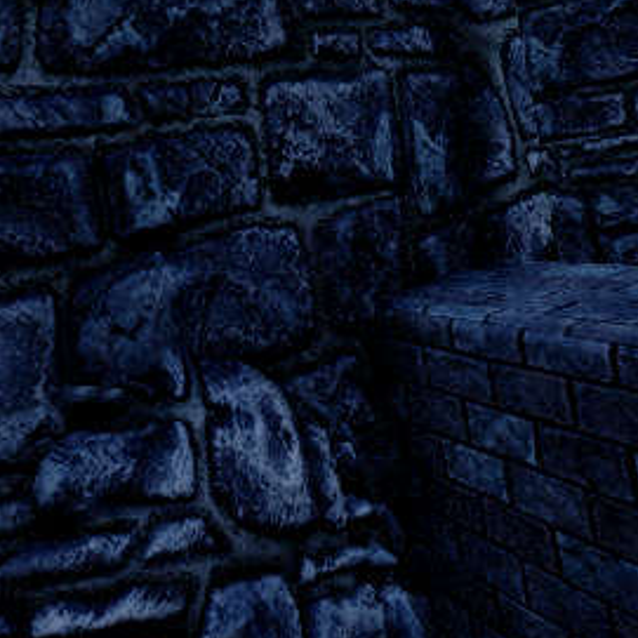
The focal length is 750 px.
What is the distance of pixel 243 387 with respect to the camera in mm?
2904

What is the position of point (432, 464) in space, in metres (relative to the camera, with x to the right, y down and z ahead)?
(0.47, 0.59, 3.52)

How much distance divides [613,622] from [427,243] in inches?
68.5

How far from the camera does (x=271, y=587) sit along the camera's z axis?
266 cm

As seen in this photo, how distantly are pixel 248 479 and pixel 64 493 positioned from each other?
61 centimetres

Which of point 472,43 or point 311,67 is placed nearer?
point 311,67

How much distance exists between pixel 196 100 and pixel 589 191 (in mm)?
5237

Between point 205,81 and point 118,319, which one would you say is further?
point 205,81

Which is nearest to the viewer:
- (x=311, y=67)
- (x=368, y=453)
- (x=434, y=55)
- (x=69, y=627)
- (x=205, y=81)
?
(x=69, y=627)

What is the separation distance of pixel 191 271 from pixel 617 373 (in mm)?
1467

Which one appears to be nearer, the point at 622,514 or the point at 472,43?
the point at 622,514

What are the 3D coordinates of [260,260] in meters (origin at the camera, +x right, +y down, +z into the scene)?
(-0.25, -0.25, 3.09)

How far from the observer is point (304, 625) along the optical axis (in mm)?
2793

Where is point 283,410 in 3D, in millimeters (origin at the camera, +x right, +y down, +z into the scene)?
(-147, 327, 3030)

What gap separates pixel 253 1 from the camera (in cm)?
300

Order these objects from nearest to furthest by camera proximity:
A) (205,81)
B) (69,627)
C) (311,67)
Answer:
(69,627) < (205,81) < (311,67)

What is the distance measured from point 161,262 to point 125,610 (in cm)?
110

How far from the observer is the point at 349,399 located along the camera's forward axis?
3487 mm

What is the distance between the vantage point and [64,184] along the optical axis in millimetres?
2451

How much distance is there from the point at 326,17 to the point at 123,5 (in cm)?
110

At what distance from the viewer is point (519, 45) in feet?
13.5

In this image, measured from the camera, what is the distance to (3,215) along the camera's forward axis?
2.31 m

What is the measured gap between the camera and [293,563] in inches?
112
